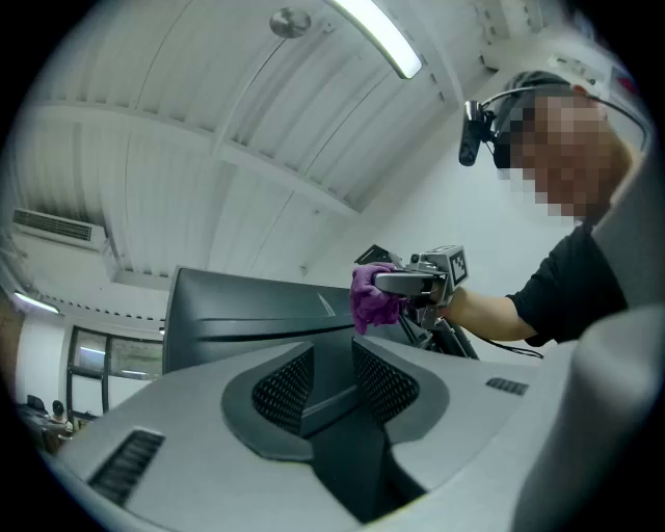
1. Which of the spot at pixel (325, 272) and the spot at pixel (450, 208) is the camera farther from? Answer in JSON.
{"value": "spot at pixel (325, 272)"}
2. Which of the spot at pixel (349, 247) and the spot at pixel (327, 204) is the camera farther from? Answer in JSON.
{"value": "spot at pixel (349, 247)"}
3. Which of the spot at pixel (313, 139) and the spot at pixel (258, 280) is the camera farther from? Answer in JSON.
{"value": "spot at pixel (313, 139)"}
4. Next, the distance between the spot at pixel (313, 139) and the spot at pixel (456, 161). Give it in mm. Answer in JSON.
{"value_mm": 1281}
